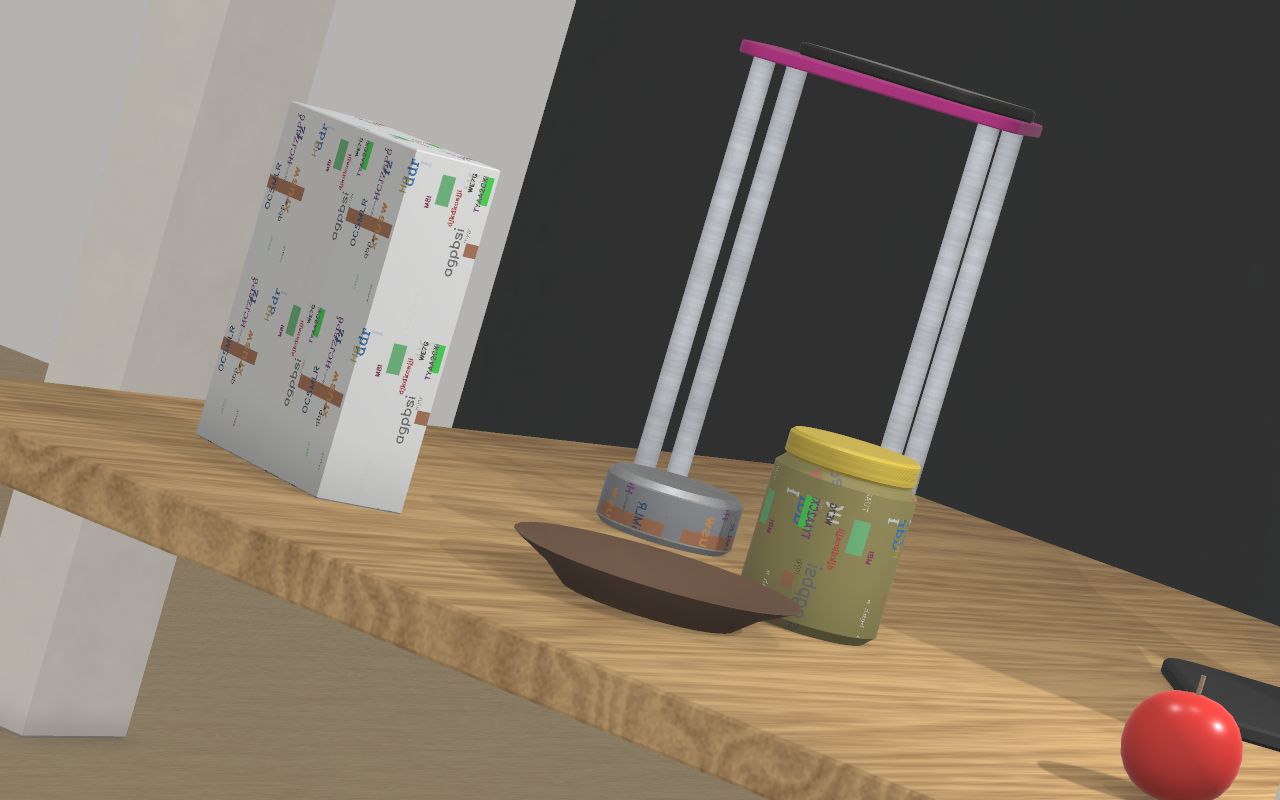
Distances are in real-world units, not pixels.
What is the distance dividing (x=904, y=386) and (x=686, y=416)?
0.650 feet

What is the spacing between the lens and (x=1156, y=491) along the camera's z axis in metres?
6.21

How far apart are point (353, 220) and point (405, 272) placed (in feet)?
0.15

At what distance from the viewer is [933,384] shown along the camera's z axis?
287.3cm

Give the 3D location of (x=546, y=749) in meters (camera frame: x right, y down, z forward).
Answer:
(-0.124, 0.463, 6.019)

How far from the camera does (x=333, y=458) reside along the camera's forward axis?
2478 millimetres

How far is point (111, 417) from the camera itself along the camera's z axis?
2558 mm

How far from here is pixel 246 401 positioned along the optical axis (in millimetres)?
2551

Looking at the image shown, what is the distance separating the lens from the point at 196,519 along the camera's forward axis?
2335 millimetres

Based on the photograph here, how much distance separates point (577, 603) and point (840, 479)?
19.5cm

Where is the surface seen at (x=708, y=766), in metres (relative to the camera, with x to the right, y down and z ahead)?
(0.033, 0.175, 2.165)

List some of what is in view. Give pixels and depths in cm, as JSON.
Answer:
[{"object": "phone", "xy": [917, 82], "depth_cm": 277.3}, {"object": "box", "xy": [347, 307], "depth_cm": 248.6}]

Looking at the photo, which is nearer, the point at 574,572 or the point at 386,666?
the point at 574,572

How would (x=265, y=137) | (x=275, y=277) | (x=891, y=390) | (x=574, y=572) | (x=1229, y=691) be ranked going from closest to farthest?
(x=574, y=572) → (x=275, y=277) → (x=1229, y=691) → (x=265, y=137) → (x=891, y=390)

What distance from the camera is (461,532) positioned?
2.51 m

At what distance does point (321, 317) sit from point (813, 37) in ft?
15.15

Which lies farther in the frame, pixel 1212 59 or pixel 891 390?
pixel 891 390

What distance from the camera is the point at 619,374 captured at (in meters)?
7.34
